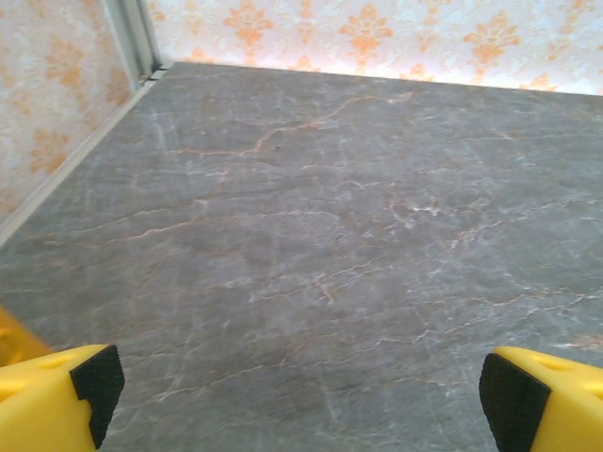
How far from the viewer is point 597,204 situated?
28.4cm

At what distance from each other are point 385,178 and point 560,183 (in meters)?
0.143

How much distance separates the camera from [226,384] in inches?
7.59

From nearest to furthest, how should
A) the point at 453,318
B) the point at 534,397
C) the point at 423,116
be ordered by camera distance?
the point at 534,397
the point at 453,318
the point at 423,116

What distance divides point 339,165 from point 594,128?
25.8cm

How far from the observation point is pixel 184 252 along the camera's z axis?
9.96 inches

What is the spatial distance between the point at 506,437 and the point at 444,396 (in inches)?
4.51

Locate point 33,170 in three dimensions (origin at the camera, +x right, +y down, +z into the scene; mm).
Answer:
(-255, -54, 355)

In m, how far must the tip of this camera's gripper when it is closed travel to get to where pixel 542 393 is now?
0.052

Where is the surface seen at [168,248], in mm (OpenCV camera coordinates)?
(-89, 15, 256)

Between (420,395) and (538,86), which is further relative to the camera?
(538,86)

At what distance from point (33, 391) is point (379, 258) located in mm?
210

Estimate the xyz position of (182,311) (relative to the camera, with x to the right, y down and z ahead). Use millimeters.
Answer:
(-69, 51, 222)

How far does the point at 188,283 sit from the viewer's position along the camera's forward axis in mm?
236

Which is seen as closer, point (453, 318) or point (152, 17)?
point (453, 318)

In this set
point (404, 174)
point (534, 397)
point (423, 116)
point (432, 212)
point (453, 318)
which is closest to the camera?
point (534, 397)

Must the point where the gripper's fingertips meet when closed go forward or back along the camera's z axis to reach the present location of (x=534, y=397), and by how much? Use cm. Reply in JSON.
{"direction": "back", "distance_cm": 1.9}

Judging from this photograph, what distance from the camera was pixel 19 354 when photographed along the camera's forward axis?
139 mm

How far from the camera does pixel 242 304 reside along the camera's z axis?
0.739ft

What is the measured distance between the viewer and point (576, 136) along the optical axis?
1.140 feet

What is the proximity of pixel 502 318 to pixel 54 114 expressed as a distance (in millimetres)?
431

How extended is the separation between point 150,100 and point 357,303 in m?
0.317

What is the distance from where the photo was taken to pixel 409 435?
0.176 m

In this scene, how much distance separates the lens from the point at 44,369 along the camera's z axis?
0.075 metres

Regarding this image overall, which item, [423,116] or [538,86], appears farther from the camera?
[538,86]

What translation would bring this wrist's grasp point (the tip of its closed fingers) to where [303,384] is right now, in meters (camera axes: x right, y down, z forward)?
(0.002, 0.048, 0.099)

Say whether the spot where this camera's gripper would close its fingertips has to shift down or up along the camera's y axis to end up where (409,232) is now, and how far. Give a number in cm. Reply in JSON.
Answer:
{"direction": "up", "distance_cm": 3.1}
